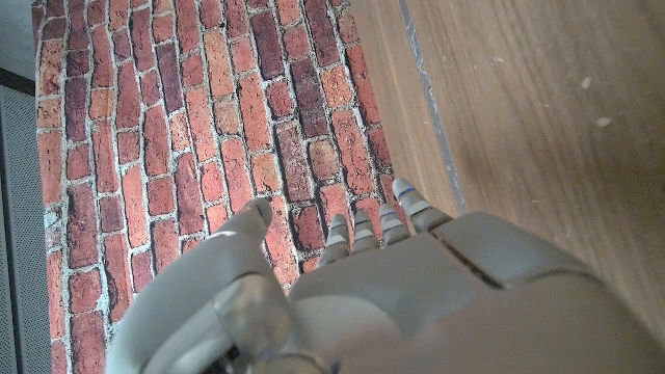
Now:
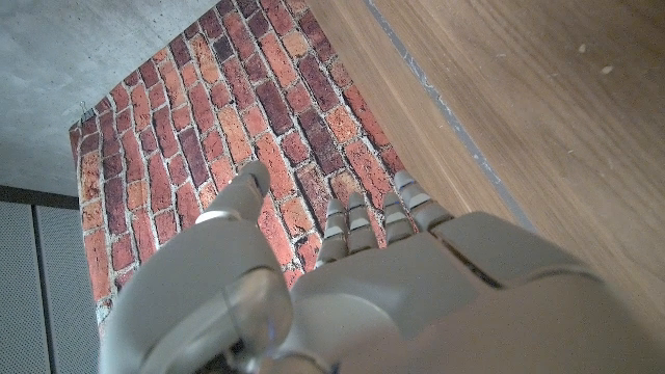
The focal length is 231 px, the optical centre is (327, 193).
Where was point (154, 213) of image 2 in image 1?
[117, 129]
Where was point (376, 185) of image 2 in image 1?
[355, 163]
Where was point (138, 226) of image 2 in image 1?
[99, 139]
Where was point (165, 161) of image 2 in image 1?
[138, 74]
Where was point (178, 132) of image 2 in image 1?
[156, 44]
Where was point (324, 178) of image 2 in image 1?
[304, 141]
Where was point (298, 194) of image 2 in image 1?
[273, 151]
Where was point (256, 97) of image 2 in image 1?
[250, 27]
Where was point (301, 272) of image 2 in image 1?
hidden
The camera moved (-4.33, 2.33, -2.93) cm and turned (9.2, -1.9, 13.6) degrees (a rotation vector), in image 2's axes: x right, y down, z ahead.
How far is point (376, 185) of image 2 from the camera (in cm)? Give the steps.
Match in image 1: (355, 163)
Lens distortion: small
Without the rotation = (355, 163) rotated by (-9.2, 1.9, -13.6) degrees = (359, 193)
Shift in x = 359 − 376 = -17 px
Pixels from centre = 359 − 327 = 32 px
Depth = (focal length × move right − pixels from centre × move ahead) ÷ shift = (231 × (-4.33) − 32 × (-2.93)) ÷ (-17) = (-1000.23 − (-93.76)) ÷ (-17) = -906.47 ÷ (-17) = 53.3 cm
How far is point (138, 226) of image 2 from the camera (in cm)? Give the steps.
Match in image 1: (99, 139)
Lens distortion: small
Without the rotation = (99, 139) rotated by (-9.2, 1.9, -13.6) degrees = (113, 229)
Shift in x = 113 − 138 = -25 px
Pixels from centre = 113 − 327 = -214 px
Depth = (focal length × move right − pixels from centre × move ahead) ÷ shift = (231 × (-4.33) − (-214) × (-2.93)) ÷ (-25) = (-1000.23 − 627.02) ÷ (-25) = -1627.25 ÷ (-25) = 65.1 cm
